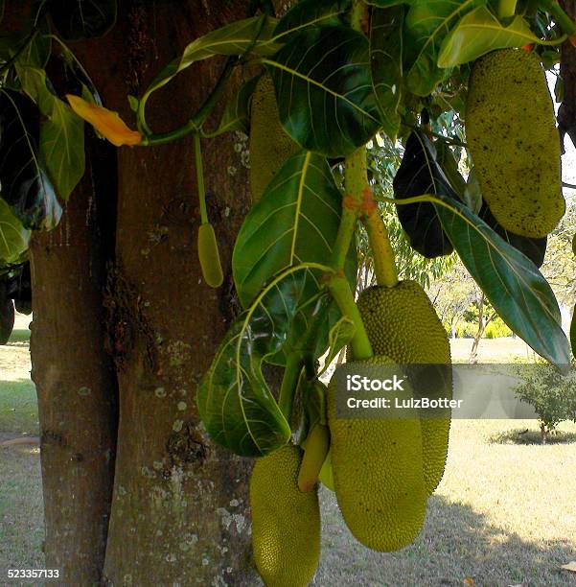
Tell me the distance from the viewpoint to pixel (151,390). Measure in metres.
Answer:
2.622 metres
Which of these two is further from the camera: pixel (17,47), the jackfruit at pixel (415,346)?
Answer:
pixel (17,47)
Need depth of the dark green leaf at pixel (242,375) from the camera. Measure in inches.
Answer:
66.2 inches
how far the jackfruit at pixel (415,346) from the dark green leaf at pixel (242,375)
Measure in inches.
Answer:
11.6 inches
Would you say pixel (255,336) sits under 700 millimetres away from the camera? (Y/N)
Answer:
N
